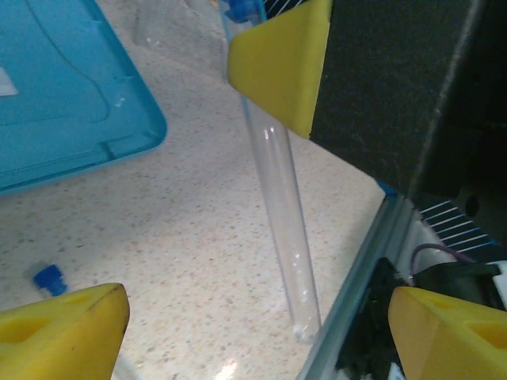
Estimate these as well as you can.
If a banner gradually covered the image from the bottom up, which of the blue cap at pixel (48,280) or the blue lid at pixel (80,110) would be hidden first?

The blue cap

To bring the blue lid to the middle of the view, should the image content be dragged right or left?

Right

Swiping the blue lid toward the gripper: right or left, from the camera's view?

Right

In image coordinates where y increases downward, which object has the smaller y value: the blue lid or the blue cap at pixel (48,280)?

The blue lid

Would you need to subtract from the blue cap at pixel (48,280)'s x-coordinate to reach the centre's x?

No

